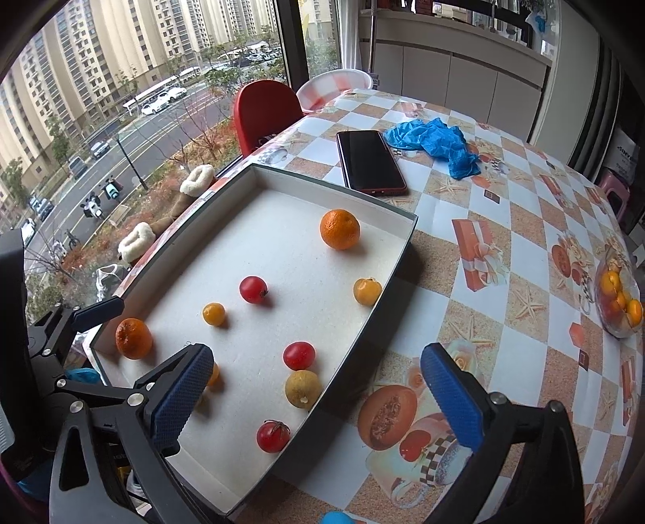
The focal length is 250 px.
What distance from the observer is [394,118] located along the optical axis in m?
0.402

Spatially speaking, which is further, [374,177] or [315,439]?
[374,177]

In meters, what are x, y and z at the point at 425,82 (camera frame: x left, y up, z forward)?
(-0.664, 1.171, 1.051)

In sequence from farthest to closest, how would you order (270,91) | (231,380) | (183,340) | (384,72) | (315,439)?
1. (384,72)
2. (270,91)
3. (183,340)
4. (231,380)
5. (315,439)

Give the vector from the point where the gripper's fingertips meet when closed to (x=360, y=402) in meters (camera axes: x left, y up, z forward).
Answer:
(-0.032, -0.058, 0.038)

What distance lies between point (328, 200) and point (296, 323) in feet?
0.454

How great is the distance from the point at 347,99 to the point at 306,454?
0.618m

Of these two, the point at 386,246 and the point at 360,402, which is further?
the point at 386,246

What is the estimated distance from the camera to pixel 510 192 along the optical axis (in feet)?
0.889

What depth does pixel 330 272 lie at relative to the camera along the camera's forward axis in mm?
226

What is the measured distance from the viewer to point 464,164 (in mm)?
285

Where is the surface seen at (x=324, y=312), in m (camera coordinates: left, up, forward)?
(-0.007, -0.031, 0.205)

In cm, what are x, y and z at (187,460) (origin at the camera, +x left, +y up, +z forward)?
(10.4, -14.9, 13.9)

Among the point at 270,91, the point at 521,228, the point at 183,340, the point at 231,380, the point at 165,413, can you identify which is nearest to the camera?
the point at 165,413

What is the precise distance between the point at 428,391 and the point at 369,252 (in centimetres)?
13.6

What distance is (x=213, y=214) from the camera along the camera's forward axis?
0.875 ft

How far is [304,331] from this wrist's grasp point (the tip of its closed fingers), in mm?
70

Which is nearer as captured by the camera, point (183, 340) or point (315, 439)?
point (315, 439)

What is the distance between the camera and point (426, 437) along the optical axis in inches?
5.68

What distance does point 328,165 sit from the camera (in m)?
0.322

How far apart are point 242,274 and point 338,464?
18.8 cm

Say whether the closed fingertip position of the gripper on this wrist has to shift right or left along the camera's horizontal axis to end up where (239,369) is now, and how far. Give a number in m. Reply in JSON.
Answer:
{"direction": "left", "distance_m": 0.063}

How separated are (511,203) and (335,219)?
0.878 feet

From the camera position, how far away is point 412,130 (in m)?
0.335

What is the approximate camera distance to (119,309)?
17.1cm

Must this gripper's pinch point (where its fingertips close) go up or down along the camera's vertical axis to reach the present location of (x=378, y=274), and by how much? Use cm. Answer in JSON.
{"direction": "up", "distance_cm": 3.8}

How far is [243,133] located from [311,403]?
901 millimetres
